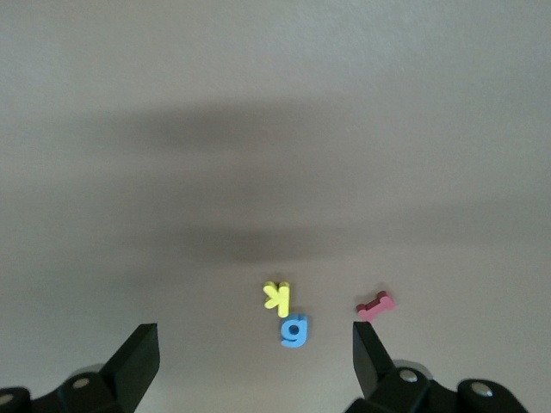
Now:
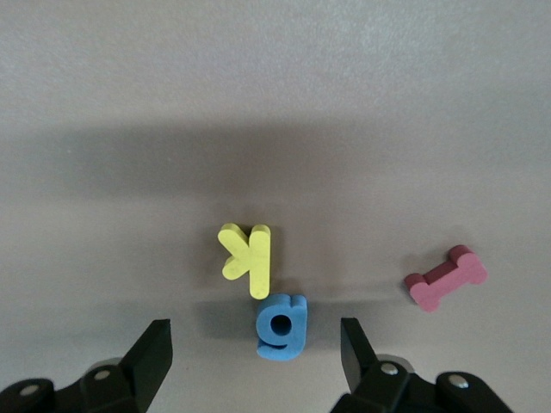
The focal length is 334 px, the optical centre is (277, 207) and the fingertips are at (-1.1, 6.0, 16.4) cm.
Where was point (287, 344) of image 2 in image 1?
[297, 339]
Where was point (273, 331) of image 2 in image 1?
[289, 332]
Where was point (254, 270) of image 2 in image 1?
[281, 304]
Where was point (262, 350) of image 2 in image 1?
[283, 342]
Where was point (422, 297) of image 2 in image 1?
[363, 316]
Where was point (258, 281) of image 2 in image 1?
[283, 309]
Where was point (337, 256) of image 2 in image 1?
[321, 296]
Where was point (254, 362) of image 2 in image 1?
[278, 348]
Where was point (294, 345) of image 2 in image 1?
[300, 339]
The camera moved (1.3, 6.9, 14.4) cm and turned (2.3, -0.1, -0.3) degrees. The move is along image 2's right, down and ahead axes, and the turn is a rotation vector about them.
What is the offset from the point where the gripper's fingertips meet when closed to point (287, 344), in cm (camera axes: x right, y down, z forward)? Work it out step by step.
In image 1: (297, 339)
Lens distortion: small
Corrected for the turn = (297, 339) rotated by (-2.3, 0.1, 0.3) degrees = (297, 355)
Parallax in y = 355 - 344 = 11 px
Pixels from centre = 355 - 207 = 148 px
Depth = (focal length * move down - pixels from centre * move ahead) / parallax = (334 * 6.9 - 148 * 14.4) / 11 = (2304.6 - 2131.2) / 11 = 173.4 / 11 = 15.8 cm
Right of the camera = (x - centre x) * depth / focal length = (287 - 277) * 15.8 / 334 = 0.5 cm
Down from the camera = (y - centre y) * depth / focal length = (344 - 207) * 15.8 / 334 = 6.5 cm
Offset = (right, down, depth) - fingertips = (0.5, 6.5, 15.8) - (-1.1, 6.0, 16.4) = (1.6, 0.5, -0.6) cm
Would closing now pinch that exact spot? yes
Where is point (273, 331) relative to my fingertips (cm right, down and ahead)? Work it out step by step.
In image 1: (289, 332)
Lens distortion: small
Corrected for the turn = (289, 332) rotated by (-2.3, 0.1, 0.3) degrees = (289, 348)
Parallax in y = 348 - 331 = 17 px
Pixels from centre = 348 - 207 = 141 px
Depth = (focal length * move down - pixels from centre * move ahead) / parallax = (334 * 6.9 - 141 * 14.4) / 17 = (2304.6 - 2030.4) / 17 = 274.2 / 17 = 16.1 cm
Right of the camera = (x - centre x) * depth / focal length = (273 - 277) * 16.1 / 334 = -0.2 cm
Down from the camera = (y - centre y) * depth / focal length = (331 - 207) * 16.1 / 334 = 6.0 cm
Offset = (right, down, depth) - fingertips = (-0.2, 6.0, 16.1) - (-1.1, 6.0, 16.4) = (0.9, 0.0, -0.3) cm
Would closing now pinch that exact spot? yes
